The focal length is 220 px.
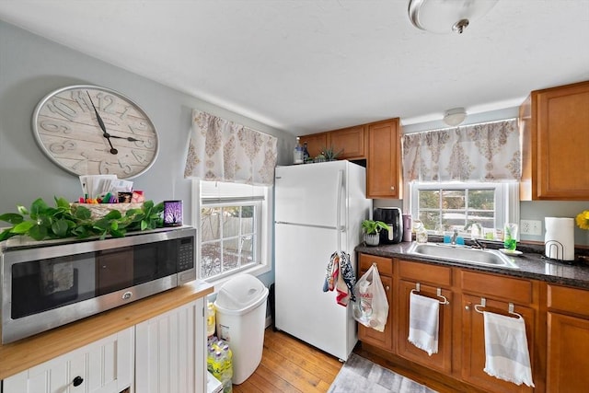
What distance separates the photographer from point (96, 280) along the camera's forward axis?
879mm

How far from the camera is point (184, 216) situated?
1.66 m

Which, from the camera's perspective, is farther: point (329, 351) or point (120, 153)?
point (329, 351)

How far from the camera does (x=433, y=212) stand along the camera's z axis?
230 centimetres

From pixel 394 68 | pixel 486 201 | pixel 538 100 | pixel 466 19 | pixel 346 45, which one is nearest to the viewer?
pixel 466 19

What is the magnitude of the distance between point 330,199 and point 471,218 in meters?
1.42

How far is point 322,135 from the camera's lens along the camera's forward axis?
2582mm

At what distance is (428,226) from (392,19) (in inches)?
78.5

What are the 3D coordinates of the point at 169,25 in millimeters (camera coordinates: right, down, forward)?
(-571, -784, 1008)

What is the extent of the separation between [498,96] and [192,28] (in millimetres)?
2134

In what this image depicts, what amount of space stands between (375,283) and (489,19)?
1786mm

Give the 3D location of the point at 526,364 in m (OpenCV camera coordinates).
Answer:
(1.44, 1.04, 1.37)

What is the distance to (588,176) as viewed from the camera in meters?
1.46

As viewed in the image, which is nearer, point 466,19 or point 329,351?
point 466,19

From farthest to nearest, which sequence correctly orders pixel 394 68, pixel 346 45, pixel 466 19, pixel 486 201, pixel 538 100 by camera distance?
pixel 486 201 → pixel 538 100 → pixel 394 68 → pixel 346 45 → pixel 466 19

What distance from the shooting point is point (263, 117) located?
215 centimetres

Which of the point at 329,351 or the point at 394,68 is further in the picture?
the point at 329,351

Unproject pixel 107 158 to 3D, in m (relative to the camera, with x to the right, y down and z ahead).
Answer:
(-1.07, -0.22, 1.26)

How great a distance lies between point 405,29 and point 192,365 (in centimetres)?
192

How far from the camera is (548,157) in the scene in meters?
1.58

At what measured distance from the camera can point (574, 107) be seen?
1485mm

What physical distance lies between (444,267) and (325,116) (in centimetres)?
161

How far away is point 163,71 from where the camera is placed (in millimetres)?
1379
